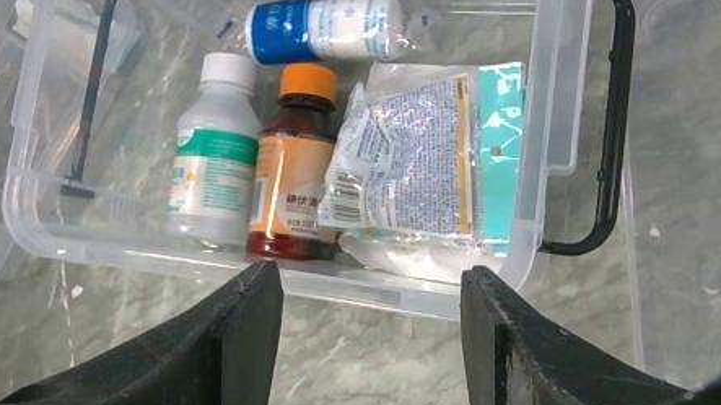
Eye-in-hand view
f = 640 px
**Question:** On the image's horizontal axis, does the black handle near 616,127 fall left or right of the orange cap near 301,78?
**Answer:** right

**Question:** Left or right in the image: which way should the brown bottle near 297,143 be moved to line up with the gripper?
**Answer:** right

**Question:** Looking at the picture, would you say the white bottle near 217,132 is left or right of the black handle?
**Answer:** left

